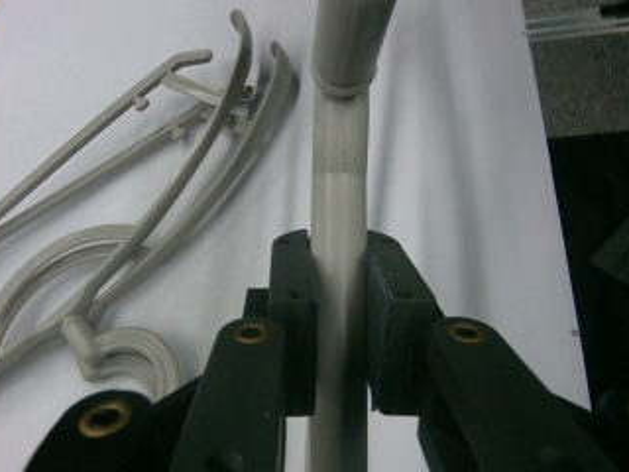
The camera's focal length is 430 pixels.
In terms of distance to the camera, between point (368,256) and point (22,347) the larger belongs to point (22,347).
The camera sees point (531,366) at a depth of 0.20 m.
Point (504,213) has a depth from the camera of 0.23 m.
